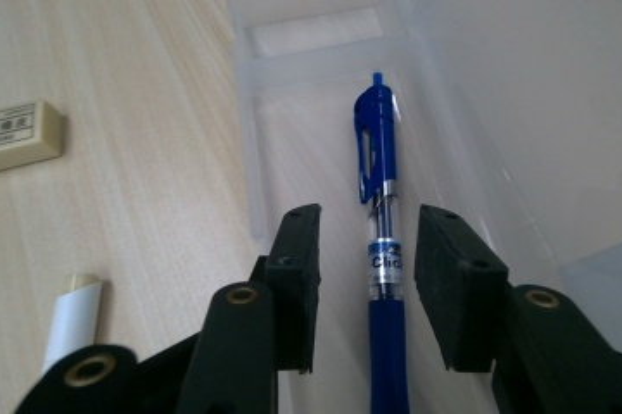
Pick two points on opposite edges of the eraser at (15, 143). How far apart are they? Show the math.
Physical size: about 2.5 cm
Opposite edges: (7, 107), (20, 166)
Size in pixels = sqrt((20 - 7)^2 + (166 - 107)^2) = 60 px
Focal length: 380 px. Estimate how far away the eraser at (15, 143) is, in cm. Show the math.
Distance from the camera = focal length * physical size / size in pixels = 380 * 2.5 / 60 = 15.8 cm
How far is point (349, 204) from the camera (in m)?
0.147
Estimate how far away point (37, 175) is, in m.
0.158
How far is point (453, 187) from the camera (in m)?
0.148
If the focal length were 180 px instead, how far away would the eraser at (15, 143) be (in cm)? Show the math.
Distance from the camera = focal length * physical size / size in pixels = 180 * 2.5 / 60 = 7.5 cm
